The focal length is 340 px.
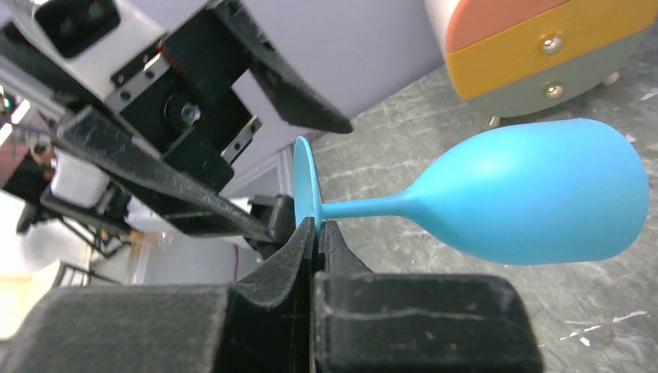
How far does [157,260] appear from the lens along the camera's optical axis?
2.653ft

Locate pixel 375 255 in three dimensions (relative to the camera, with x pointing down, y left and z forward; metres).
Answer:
(0.108, -0.062, 0.519)

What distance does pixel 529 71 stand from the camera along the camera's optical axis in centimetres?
42.5

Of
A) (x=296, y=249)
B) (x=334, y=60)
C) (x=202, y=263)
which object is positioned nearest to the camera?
(x=296, y=249)

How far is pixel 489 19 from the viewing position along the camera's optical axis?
14.80 inches

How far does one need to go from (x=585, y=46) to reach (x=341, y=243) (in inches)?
17.92

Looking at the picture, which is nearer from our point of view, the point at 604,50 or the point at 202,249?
the point at 604,50

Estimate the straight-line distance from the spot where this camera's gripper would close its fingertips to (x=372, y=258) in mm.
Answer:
389

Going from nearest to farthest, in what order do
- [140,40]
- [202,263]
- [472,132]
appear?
[140,40] → [472,132] → [202,263]

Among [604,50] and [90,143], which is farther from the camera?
[604,50]

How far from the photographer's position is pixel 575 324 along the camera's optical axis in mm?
353

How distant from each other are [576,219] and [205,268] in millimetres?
684

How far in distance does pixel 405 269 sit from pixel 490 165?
342 millimetres

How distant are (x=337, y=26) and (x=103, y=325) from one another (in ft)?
2.100

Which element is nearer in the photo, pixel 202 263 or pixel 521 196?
pixel 521 196

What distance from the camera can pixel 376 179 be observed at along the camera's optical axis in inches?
23.55

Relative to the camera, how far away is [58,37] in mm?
175

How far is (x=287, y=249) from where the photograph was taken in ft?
0.341

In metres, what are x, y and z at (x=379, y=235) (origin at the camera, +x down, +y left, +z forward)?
(0.080, -0.070, 0.534)

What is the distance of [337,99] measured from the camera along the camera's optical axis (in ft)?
2.327

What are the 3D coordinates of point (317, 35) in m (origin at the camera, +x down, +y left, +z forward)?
(-0.268, 0.031, 0.602)

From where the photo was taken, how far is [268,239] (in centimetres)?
20.7

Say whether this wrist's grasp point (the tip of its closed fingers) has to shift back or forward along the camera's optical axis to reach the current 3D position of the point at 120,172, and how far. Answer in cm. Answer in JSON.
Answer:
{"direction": "forward", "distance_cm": 3.3}

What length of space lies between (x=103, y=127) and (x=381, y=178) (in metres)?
0.463

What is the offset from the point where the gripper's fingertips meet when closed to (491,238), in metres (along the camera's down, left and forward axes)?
(0.008, -0.083, 0.017)

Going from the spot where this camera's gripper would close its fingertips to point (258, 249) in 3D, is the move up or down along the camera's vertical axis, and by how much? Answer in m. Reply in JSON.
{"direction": "down", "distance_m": 0.075}

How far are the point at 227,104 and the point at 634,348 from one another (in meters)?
0.435
